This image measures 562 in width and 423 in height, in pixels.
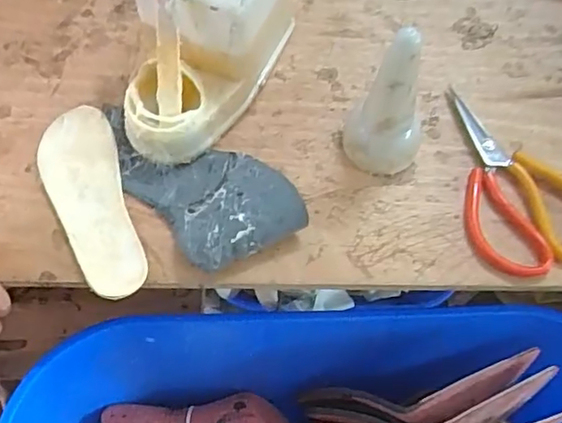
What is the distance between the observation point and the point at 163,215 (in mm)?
490

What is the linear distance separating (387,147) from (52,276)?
30.2cm

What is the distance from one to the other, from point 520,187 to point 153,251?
328mm

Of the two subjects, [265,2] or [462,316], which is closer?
[265,2]

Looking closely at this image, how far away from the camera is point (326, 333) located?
22.08 inches

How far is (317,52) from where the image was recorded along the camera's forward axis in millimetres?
574

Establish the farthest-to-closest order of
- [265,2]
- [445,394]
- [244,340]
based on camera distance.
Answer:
[244,340]
[445,394]
[265,2]

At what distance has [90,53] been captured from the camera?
0.57 metres

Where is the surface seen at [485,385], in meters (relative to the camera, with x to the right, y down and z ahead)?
(0.188, 0.160, 0.520)

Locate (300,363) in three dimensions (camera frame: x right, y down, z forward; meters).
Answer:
(0.020, 0.159, 0.591)

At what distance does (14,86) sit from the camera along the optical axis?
549mm

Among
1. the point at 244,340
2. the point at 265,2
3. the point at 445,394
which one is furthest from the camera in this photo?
the point at 244,340

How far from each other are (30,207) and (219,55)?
0.693ft

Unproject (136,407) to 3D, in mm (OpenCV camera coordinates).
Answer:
(-153, 208, 600)

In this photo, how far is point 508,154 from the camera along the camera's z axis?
523 millimetres

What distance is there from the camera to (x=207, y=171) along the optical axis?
0.50 metres

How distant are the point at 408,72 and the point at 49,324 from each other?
54.9 cm

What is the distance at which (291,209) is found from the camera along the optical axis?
0.46 meters

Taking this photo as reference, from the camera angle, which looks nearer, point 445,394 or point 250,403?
point 445,394

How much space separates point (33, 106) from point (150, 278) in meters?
0.22

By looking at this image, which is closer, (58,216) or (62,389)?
(58,216)

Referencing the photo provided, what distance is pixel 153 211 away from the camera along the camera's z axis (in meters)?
0.49

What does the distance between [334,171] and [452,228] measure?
0.12 m
